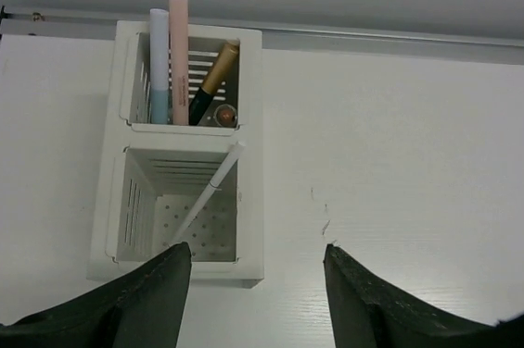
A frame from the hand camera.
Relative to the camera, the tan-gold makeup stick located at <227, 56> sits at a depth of 27.4 cm.
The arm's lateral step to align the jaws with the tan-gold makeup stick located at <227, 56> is 2.6 cm left.
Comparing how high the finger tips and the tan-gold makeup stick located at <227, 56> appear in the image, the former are lower.
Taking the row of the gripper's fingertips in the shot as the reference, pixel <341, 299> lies below it.
